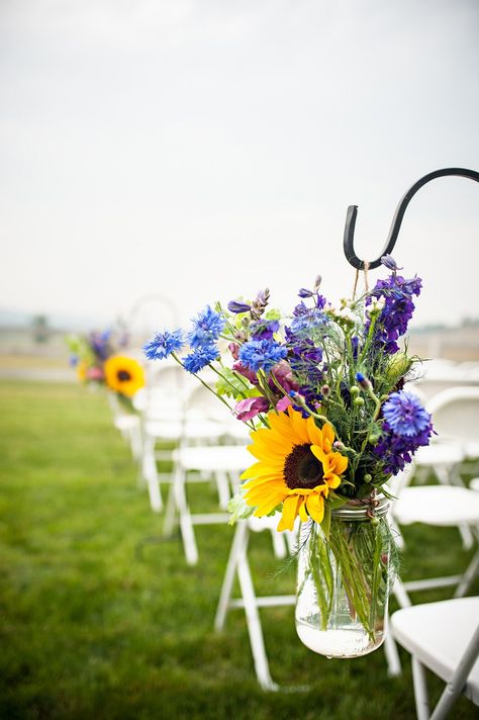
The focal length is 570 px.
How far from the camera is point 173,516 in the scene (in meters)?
3.44

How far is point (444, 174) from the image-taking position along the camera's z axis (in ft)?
2.92

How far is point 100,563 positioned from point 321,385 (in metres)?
2.52

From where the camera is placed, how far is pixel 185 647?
7.13ft

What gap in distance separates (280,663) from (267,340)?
177cm

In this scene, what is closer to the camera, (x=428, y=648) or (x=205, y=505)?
(x=428, y=648)

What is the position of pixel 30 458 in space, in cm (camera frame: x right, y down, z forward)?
(-194, 92, 526)

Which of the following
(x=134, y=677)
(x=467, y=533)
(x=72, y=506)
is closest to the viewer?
(x=134, y=677)

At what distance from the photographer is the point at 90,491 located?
421cm

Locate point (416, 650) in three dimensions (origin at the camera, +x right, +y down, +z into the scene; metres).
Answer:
(0.35, 0.57, 1.11)

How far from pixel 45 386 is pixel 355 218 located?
480 inches

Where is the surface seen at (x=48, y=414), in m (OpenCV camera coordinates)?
(-2.71, 0.77, 8.01)

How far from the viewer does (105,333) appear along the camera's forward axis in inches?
147

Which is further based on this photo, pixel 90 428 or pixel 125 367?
pixel 90 428

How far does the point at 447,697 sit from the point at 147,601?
6.03 feet

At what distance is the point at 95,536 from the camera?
3.32 metres

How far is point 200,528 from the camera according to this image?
3.49 metres

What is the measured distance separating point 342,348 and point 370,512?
232 mm

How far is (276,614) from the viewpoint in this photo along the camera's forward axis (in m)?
2.46

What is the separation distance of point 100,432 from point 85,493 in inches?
105

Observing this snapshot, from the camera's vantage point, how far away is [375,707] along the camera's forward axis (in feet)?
5.98

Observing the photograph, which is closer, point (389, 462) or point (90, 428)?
point (389, 462)

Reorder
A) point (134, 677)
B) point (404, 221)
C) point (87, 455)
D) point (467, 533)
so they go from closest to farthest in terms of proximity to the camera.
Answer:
1. point (404, 221)
2. point (134, 677)
3. point (467, 533)
4. point (87, 455)
